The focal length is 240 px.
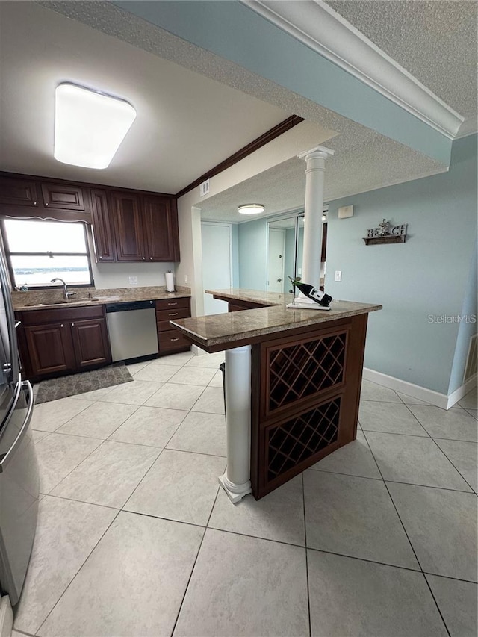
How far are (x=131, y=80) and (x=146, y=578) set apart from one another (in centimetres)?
262

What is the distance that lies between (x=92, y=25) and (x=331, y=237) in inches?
107

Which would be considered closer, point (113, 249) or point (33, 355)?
point (33, 355)

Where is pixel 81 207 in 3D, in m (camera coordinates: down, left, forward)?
(-1.44, 2.04, 3.16)

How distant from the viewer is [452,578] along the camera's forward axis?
1.08 m

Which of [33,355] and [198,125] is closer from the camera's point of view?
[198,125]

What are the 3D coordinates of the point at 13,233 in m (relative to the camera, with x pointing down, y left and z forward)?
(-1.06, 2.79, 3.03)

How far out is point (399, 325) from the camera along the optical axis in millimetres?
2555

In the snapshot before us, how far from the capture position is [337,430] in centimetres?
184

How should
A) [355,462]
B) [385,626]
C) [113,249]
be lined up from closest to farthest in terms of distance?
[385,626] < [355,462] < [113,249]

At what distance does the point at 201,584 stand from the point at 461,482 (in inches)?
64.9

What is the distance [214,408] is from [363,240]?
2402 millimetres

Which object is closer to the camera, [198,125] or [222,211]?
[198,125]

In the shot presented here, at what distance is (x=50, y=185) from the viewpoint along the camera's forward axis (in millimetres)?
2967

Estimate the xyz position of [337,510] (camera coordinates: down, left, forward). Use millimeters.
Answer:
(1096, -561, 1394)

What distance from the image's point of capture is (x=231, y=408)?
4.48ft

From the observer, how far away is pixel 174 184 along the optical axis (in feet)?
10.8

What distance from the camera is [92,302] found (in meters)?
3.14

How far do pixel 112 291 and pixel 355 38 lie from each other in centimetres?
369

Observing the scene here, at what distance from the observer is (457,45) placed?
3.87ft

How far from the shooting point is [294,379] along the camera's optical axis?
1482 mm

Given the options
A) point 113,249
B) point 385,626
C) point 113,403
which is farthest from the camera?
point 113,249

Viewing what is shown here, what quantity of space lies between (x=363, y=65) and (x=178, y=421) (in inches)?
106
